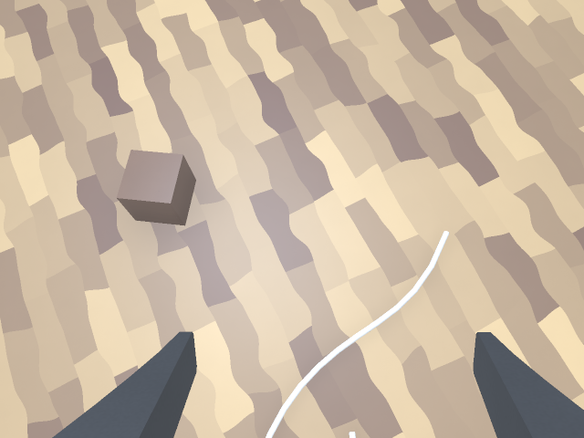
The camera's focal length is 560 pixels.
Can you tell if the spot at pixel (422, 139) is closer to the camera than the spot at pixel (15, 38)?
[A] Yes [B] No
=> [A]
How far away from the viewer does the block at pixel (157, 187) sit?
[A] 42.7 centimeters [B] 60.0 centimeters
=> [A]
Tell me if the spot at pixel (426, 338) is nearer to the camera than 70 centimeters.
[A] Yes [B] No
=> [A]
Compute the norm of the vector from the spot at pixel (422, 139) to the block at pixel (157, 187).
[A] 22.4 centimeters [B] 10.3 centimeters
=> [A]
